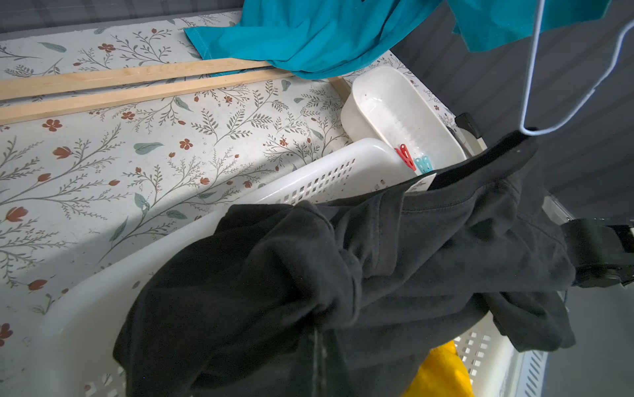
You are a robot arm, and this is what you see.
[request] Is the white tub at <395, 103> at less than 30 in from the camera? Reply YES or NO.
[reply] YES
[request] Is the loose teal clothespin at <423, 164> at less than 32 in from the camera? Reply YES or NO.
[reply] YES
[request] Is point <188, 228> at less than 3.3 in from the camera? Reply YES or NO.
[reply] NO
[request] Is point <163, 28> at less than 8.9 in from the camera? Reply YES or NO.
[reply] NO
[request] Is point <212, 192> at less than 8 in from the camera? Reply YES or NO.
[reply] NO
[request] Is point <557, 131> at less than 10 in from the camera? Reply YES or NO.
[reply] NO
